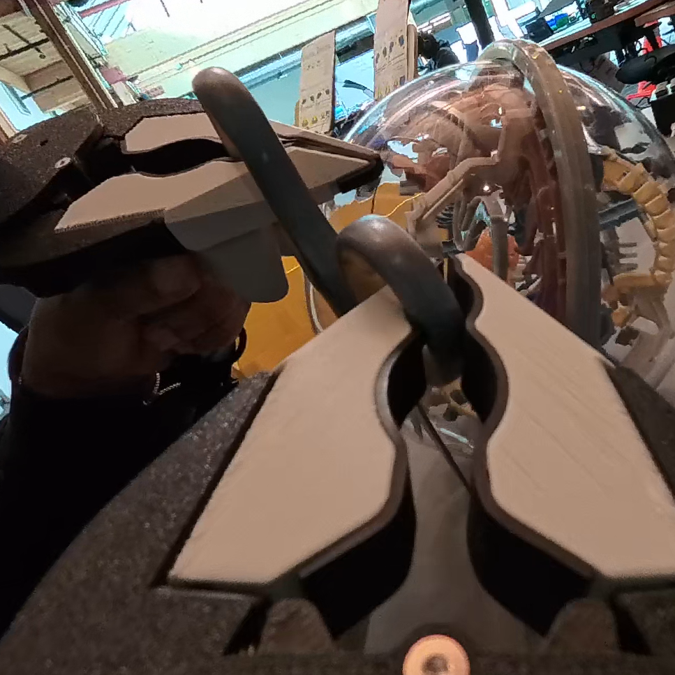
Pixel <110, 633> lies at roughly 2.6 inches from the camera.
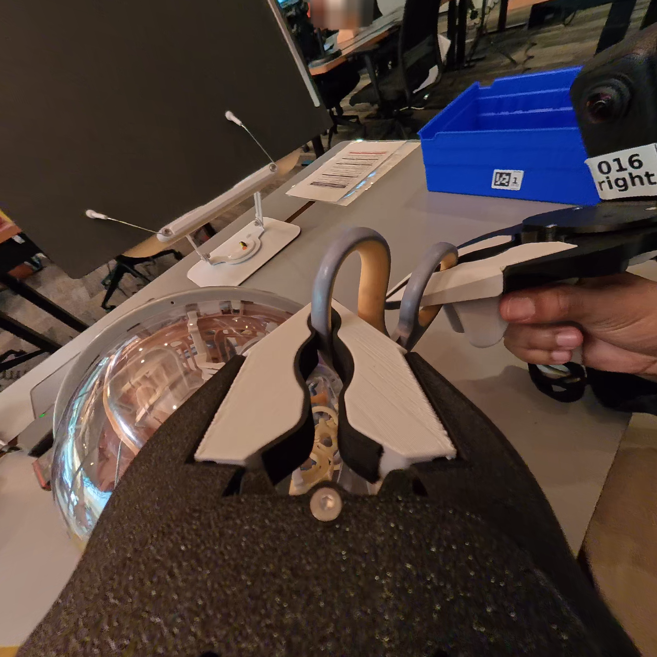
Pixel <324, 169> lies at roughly 28.8 inches from the camera.
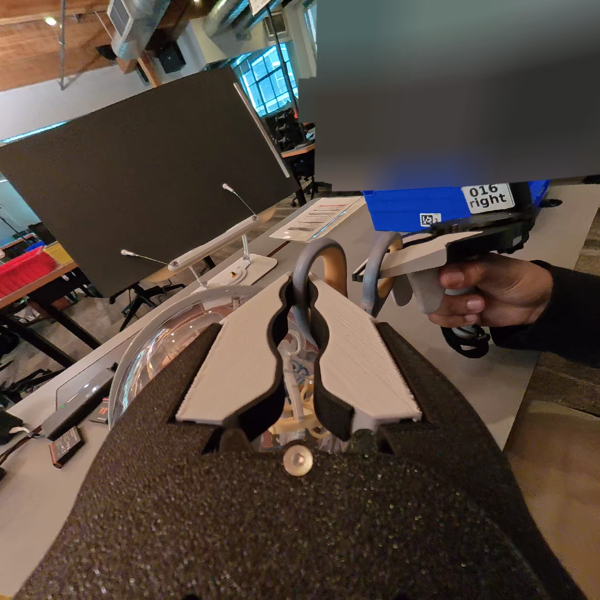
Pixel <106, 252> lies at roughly 18.2 inches from the camera.
